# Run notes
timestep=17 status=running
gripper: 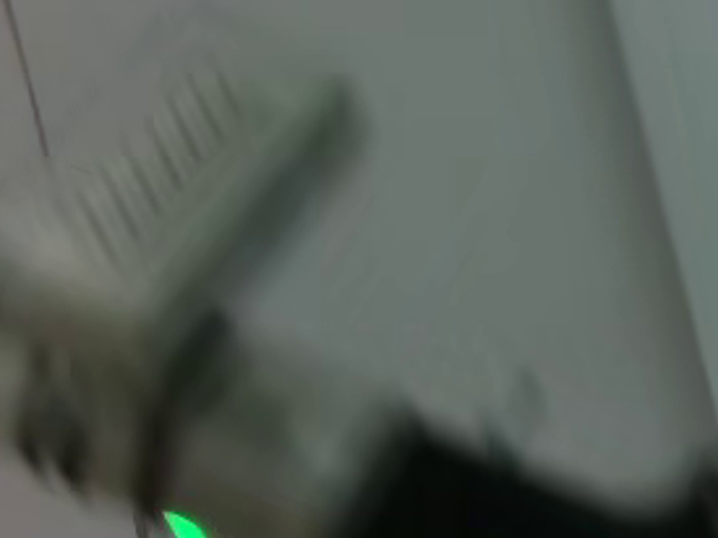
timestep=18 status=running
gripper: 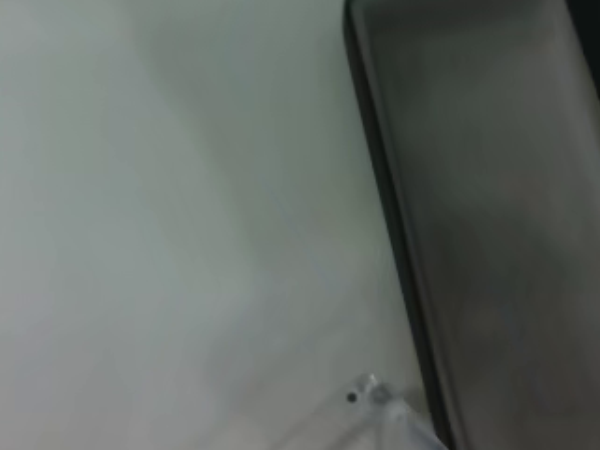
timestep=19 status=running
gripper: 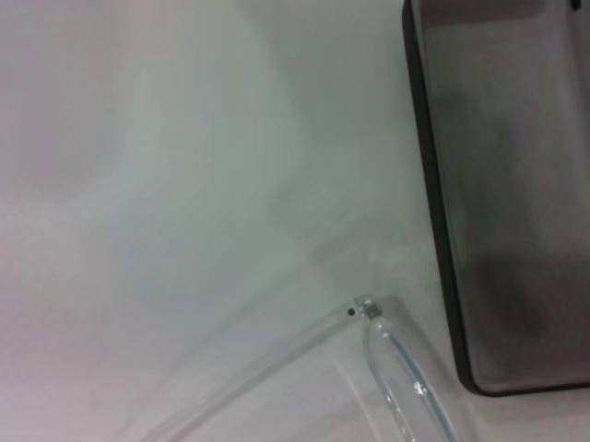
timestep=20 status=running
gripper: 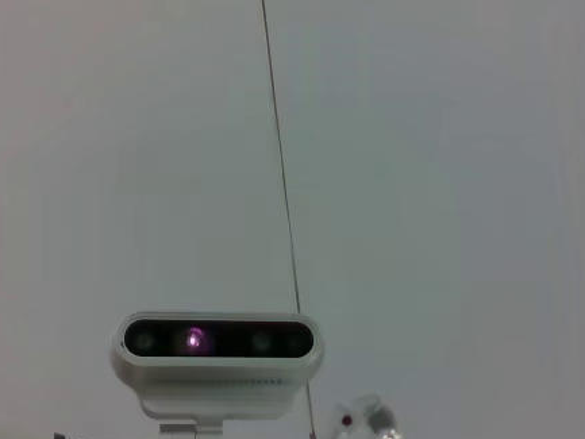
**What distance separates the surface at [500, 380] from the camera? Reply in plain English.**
It's about 78.2 centimetres away.

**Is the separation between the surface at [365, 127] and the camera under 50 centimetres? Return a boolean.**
False

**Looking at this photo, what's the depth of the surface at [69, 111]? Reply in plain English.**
Maybe 76.7 centimetres.

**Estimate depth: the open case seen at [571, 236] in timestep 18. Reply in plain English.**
30.7 centimetres, roughly.

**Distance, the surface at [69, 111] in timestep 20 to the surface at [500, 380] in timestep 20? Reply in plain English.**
Just about 47.9 centimetres.

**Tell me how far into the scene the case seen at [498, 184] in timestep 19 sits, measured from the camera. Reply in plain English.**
It's roughly 21.8 centimetres from the lens.

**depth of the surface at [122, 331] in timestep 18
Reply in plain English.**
It's 29.9 centimetres away.

